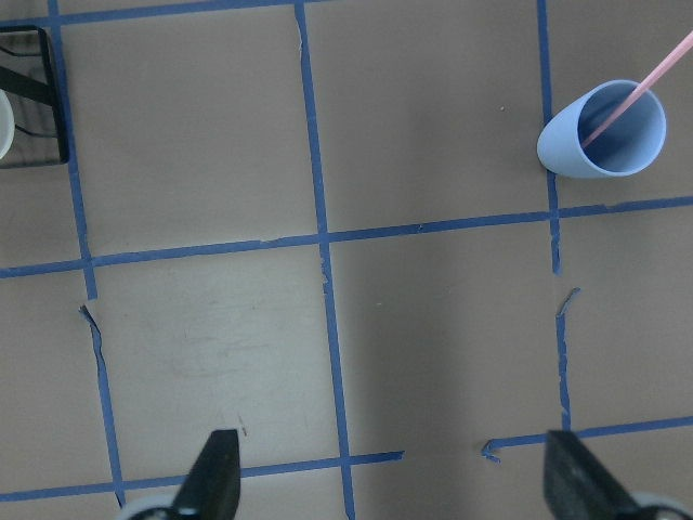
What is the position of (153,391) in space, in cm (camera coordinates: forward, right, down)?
(51.9, -20.3, 13.4)

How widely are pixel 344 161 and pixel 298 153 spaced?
0.156ft

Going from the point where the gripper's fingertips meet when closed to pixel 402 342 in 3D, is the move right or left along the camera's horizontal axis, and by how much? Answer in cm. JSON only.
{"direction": "right", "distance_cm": 4.3}

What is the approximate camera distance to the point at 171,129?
0.498 metres

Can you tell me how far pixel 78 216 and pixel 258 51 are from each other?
0.242 meters

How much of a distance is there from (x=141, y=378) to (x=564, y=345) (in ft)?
1.453

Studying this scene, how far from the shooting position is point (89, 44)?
1.600 ft

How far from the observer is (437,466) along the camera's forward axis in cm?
53.6

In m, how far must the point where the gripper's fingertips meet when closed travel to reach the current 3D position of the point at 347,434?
0.390

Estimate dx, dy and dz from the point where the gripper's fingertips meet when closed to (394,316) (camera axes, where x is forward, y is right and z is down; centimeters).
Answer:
(36.1, 3.5, -0.1)

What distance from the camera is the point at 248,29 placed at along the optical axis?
1.616 feet

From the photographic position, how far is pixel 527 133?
1.679ft

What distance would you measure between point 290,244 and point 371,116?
0.500 feet

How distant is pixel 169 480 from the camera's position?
1.729 feet

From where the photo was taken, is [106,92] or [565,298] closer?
[106,92]

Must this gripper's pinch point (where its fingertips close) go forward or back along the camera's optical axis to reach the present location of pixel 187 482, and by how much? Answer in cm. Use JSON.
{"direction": "back", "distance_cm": 4.4}

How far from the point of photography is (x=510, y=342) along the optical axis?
0.528 m

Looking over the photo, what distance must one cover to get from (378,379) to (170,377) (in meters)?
0.215

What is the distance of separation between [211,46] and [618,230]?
1.488 feet

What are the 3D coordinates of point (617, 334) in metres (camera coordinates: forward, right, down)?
(0.531, 0.284, 0.076)

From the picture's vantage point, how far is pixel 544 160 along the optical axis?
0.502 metres

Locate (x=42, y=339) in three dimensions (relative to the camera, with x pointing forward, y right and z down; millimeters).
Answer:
(510, -312, 79)

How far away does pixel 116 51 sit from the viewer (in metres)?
0.489
